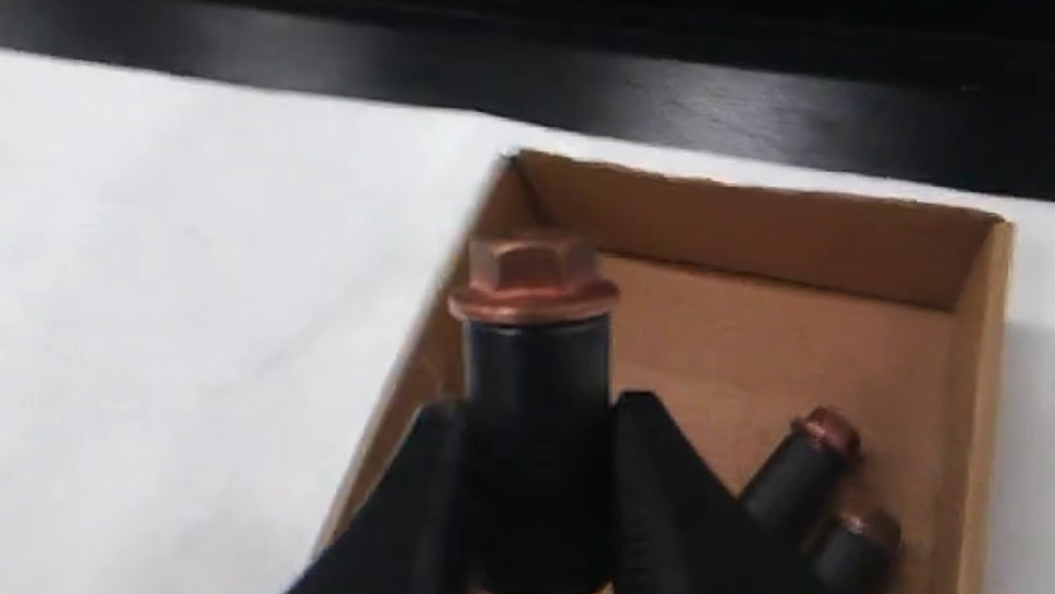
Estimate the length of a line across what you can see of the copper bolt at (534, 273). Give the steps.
Real size ≈ 1.1 cm
Endpoints: (534, 232), (534, 324)
Size in pixels = 324 − 232 = 92 px
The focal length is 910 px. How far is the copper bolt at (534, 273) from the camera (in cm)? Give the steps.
Depth = focal length × real size / size in pixels = 910 × 1.1 / 92 = 10.9 cm
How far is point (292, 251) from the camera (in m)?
0.333
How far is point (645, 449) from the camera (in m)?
0.107
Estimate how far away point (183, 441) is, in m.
0.295
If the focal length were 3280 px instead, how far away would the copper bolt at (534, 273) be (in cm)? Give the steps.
Depth = focal length × real size / size in pixels = 3280 × 1.1 / 92 = 39.2 cm
